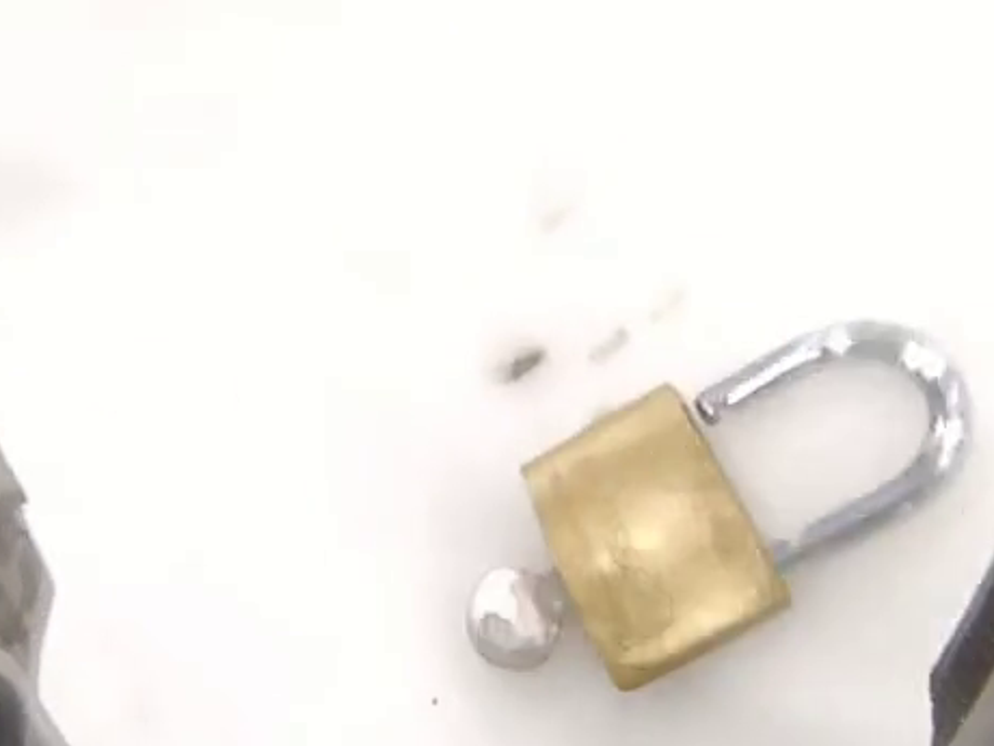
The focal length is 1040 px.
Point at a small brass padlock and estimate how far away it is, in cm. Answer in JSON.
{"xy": [649, 533], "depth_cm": 16.7}
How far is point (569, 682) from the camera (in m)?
0.192
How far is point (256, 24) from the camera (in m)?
0.275
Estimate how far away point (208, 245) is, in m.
0.257
